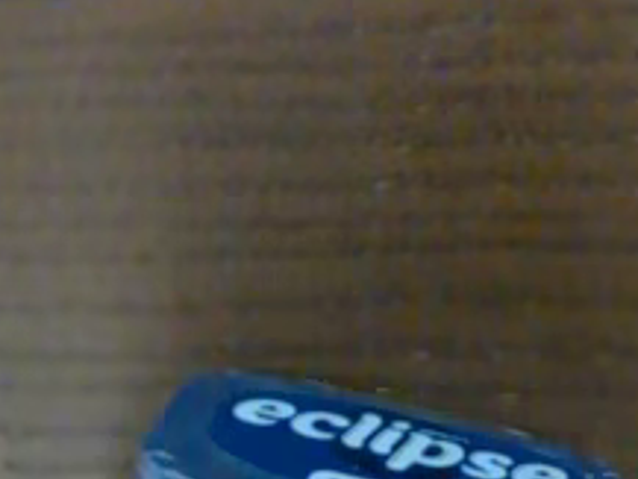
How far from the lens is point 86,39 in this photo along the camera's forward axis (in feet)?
0.285

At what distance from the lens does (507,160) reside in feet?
0.270

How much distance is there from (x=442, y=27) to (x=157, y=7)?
0.080 feet

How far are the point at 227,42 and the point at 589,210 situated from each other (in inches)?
1.34

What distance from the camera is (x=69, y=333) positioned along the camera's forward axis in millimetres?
94

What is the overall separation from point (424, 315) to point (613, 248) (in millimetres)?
18

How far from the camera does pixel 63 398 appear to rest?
0.096 metres

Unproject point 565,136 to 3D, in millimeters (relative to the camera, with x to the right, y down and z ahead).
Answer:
(21, -9, 81)

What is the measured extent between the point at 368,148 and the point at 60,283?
0.107 ft

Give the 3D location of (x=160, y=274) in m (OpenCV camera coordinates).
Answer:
(-0.015, 0.003, 0.091)

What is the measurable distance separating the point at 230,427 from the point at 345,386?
0.052ft

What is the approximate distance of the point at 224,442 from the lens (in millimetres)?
75

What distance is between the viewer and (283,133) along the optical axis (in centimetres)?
8.5

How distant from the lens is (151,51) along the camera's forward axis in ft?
0.282

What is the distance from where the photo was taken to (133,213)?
0.090m

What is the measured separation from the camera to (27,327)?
9.5 centimetres

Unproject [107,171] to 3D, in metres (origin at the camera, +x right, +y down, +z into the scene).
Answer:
(-0.019, -0.006, 0.089)

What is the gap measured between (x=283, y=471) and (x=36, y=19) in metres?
0.046
